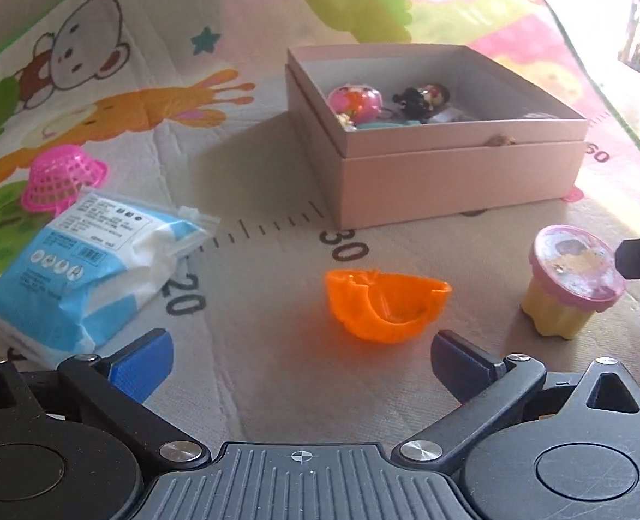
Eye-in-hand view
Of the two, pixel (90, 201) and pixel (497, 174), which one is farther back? pixel (497, 174)
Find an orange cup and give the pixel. (384, 308)
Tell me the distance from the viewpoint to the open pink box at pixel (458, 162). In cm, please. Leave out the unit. 24.2
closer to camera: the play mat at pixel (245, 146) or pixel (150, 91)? play mat at pixel (245, 146)
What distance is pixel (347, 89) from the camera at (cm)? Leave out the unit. 34.6
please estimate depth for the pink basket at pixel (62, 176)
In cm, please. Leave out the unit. 27.1
